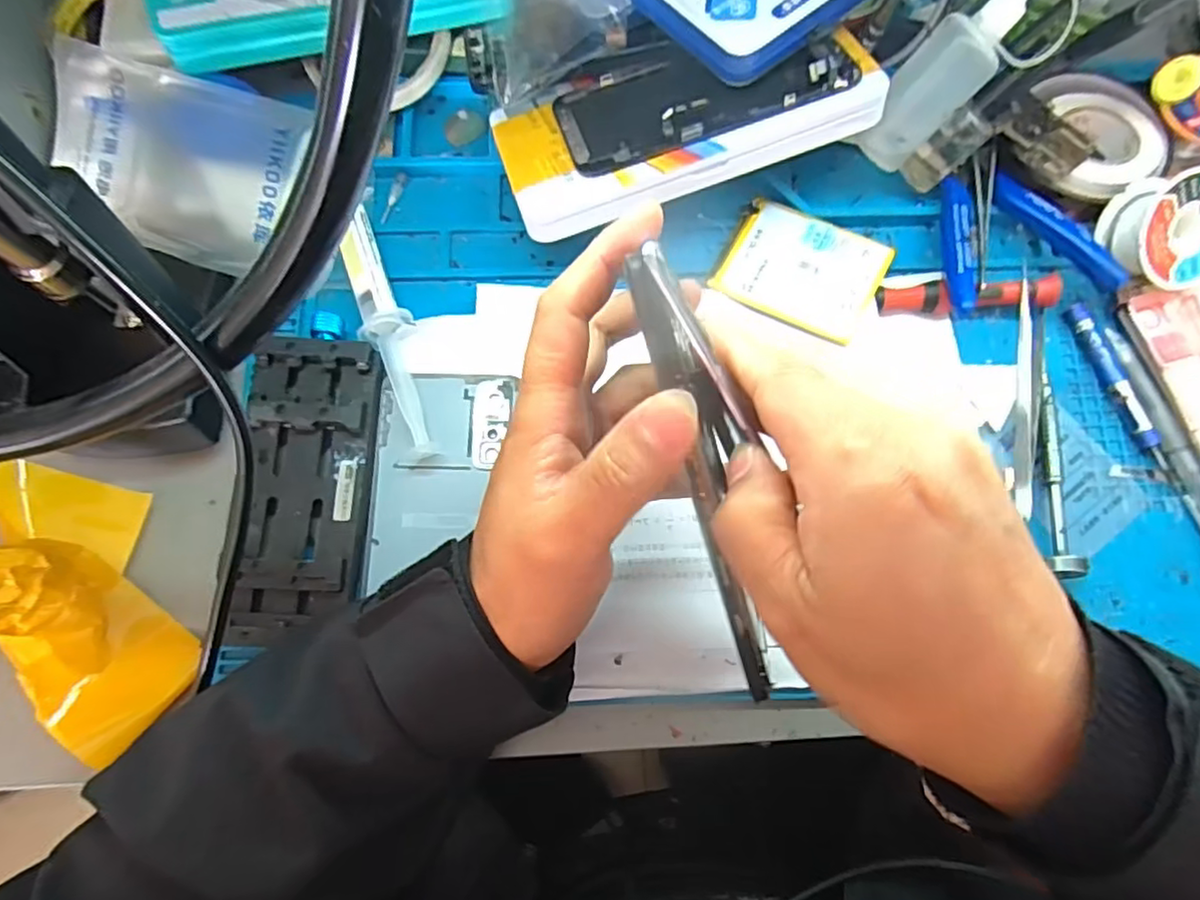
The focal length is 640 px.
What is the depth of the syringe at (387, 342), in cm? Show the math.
Endpoints: (344, 236), (436, 453)
Real size ~ 12.1 cm
Size in pixels = sqrt((436 - 344)**2 + (453 - 236)**2) = 236 px
Distance = focal length * real size / size in pixels = 640 * 12.1 / 236 = 32.8 cm
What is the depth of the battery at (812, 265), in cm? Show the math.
Endpoints: (732, 242), (874, 301)
Real size ~ 8.2 cm
Size in pixels = sqrt((874 - 732)**2 + (301 - 242)**2) = 154 px
Distance = focal length * real size / size in pixels = 640 * 8.2 / 154 = 34.1 cm
